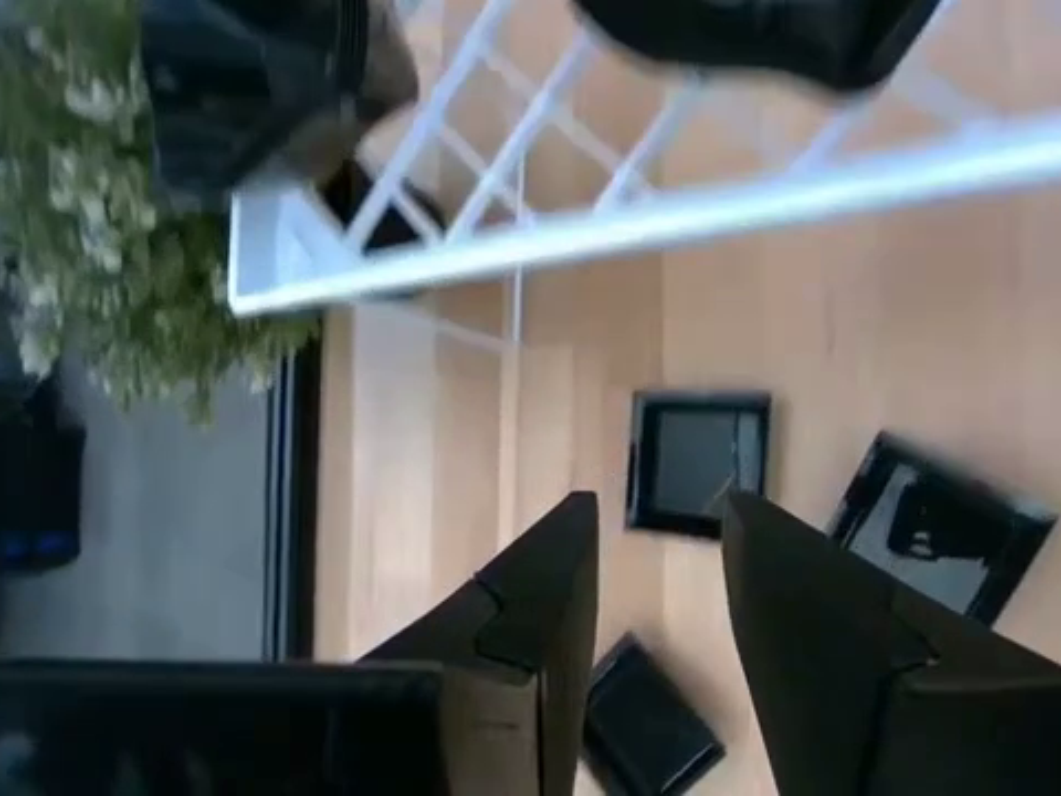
The square black mini plate located at column 697, row 430 is approximately 0.060 m in width.
The photo places the square black mini plate located at column 697, row 430 at a depth of 0.307 m.
